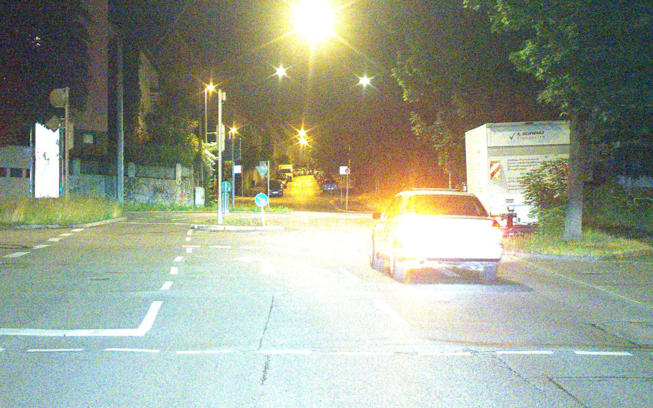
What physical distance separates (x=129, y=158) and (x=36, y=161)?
609cm

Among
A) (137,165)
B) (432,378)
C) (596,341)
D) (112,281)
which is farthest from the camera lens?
(137,165)

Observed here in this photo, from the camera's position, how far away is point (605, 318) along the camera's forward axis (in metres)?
15.0

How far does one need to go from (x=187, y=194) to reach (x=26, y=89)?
82.6 feet

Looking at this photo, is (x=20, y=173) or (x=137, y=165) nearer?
(x=20, y=173)

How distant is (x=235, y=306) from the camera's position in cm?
1589

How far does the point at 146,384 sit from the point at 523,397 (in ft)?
9.24

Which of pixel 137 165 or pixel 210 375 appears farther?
pixel 137 165

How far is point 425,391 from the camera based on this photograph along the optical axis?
9.51m

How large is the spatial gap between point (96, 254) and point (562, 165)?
12.4m

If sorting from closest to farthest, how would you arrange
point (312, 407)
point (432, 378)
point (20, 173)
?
point (312, 407)
point (432, 378)
point (20, 173)

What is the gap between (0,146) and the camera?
50.9m

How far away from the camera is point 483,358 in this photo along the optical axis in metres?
11.3

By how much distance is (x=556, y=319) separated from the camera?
49.1 ft

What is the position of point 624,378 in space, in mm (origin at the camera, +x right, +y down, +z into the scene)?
(2378, 1383, 10194)

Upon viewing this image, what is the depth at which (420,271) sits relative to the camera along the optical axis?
19.6 m

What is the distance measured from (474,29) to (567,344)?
1239 inches

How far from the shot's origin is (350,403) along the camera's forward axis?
8.99 meters

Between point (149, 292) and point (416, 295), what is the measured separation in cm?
368

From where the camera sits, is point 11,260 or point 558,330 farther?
point 11,260

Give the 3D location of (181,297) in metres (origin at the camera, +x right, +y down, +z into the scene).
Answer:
(-1.91, 1.23, 16.83)

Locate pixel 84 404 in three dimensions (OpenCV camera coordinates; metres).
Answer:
(-1.67, 1.37, 8.79)

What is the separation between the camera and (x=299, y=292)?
17.7 m
